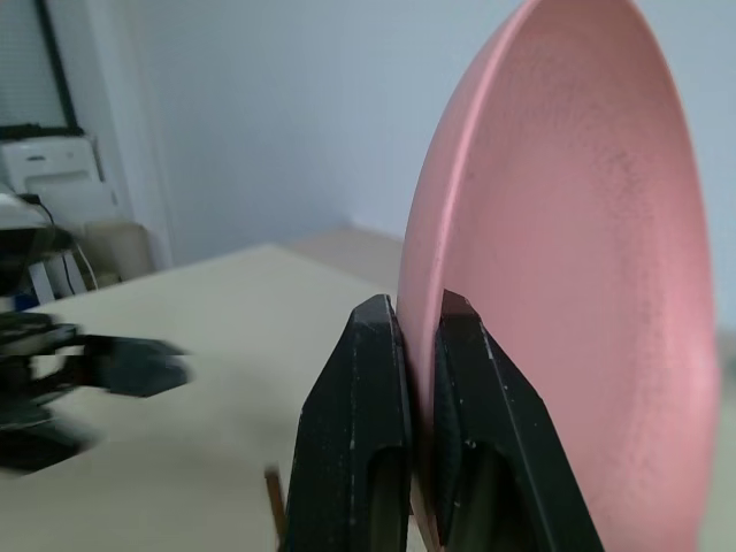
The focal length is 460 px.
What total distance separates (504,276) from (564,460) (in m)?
0.08

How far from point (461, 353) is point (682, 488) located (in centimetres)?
16.0

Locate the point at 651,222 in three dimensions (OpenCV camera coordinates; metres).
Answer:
(0.117, -0.021, 0.181)

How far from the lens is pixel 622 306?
0.18m

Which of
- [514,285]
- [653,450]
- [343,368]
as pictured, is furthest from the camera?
[653,450]

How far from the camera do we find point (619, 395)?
0.594 feet

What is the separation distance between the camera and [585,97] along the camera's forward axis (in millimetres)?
147

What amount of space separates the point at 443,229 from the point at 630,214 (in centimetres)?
14.3

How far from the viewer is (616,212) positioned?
174 millimetres

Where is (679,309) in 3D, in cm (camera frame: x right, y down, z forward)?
(13.3, 1.5, 18.8)

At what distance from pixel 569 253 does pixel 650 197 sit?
5.1 centimetres

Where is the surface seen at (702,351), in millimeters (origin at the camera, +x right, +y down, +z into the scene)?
(141, 32, 186)

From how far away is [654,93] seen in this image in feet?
0.52

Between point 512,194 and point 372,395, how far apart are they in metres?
0.09

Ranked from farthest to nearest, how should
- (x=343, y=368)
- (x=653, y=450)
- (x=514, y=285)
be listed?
1. (x=653, y=450)
2. (x=514, y=285)
3. (x=343, y=368)

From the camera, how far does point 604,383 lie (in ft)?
0.58

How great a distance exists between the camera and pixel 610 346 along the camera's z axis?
18.1 centimetres

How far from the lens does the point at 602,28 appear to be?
5.21 inches

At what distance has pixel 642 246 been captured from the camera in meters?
0.18

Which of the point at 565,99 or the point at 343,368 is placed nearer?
the point at 343,368

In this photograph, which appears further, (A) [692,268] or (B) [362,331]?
(A) [692,268]

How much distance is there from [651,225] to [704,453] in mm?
91

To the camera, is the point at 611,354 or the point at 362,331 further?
the point at 611,354
